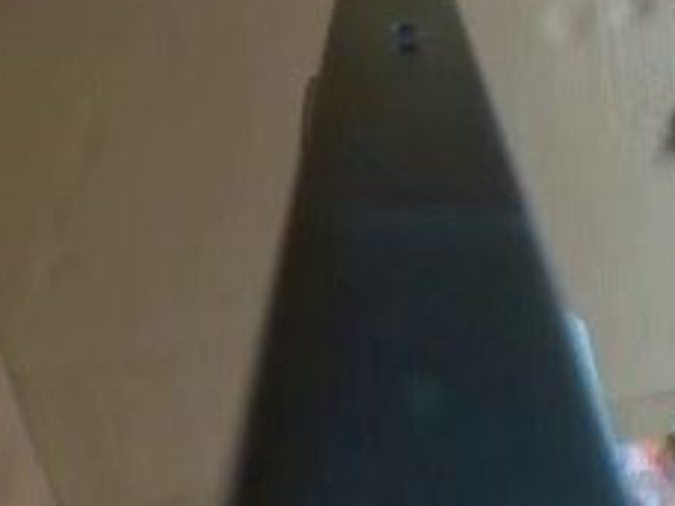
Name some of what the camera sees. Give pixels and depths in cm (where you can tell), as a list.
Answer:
- cardboard wall (140, 42): 87.2 cm
- phone (410, 368)

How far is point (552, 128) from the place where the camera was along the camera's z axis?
0.91 m

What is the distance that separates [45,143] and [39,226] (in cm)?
8.1

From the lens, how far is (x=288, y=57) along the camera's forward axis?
2.889ft

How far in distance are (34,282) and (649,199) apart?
0.60 meters

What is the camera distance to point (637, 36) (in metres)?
0.89

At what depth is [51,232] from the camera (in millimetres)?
921

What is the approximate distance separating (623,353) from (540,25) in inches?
13.65

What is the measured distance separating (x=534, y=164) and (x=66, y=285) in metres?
0.47

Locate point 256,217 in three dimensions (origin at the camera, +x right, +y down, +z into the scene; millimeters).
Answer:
(-79, -33, 926)

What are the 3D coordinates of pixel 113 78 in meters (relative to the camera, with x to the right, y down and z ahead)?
(-0.204, -0.158, 0.880)

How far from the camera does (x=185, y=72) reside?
0.88 m

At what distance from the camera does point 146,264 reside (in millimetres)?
934

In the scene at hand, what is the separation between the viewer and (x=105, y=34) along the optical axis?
0.87 meters

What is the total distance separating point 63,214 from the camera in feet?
3.01
